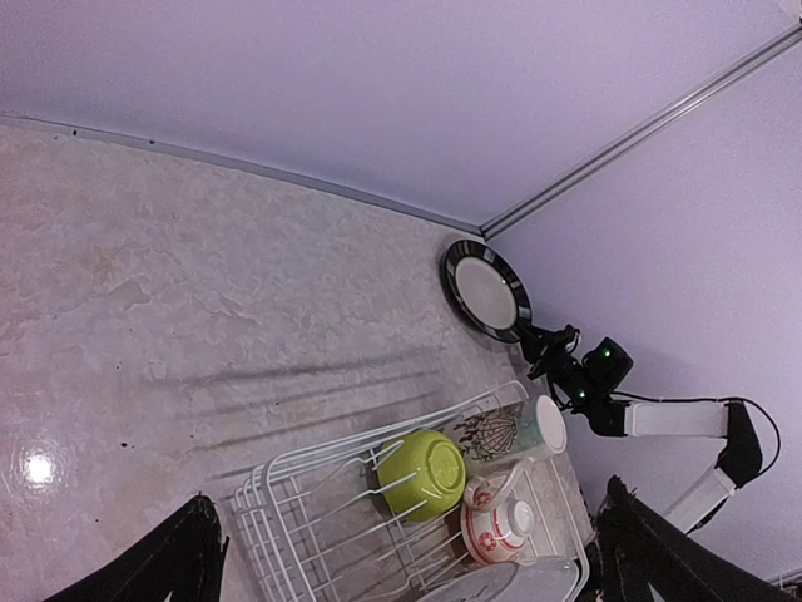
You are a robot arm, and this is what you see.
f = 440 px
| the lime-green bowl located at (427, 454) depth (from camera) | 18 inches |
| horizontal and vertical gripper correction for the rack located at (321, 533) | Left by 3 inches; down by 12 inches |
| the lime-green bowl left/right from fingers | Right by 1 inch |
